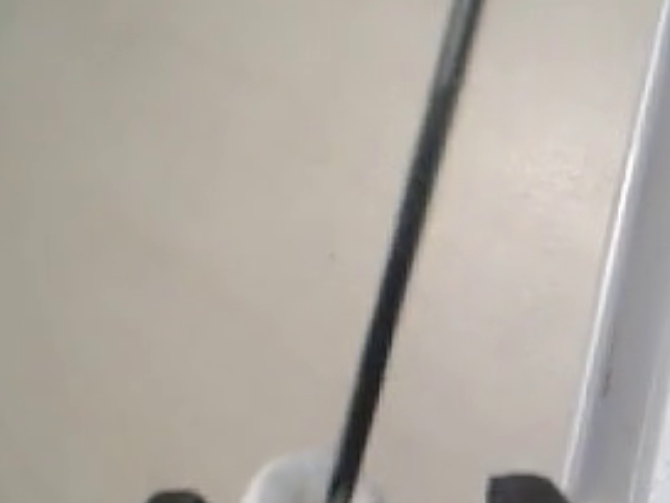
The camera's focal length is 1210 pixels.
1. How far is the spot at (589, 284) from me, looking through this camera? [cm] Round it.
about 30 centimetres
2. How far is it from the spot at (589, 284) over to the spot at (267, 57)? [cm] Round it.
about 17 centimetres
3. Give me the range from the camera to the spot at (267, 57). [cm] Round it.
about 43 centimetres
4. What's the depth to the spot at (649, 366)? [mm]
about 278 millimetres
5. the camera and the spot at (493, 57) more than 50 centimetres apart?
no
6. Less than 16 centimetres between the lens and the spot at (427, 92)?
no
